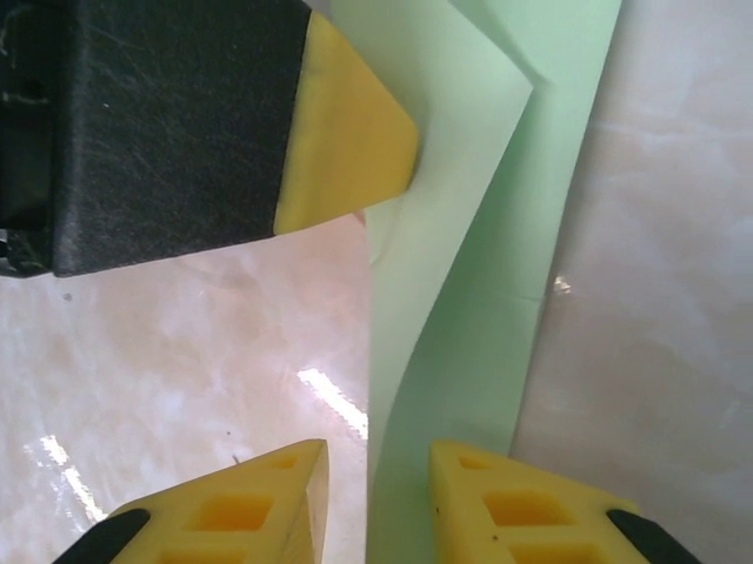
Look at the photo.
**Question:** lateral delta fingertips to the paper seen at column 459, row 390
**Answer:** 2 cm right.

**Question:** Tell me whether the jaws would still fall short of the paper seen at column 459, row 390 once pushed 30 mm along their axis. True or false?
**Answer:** False.

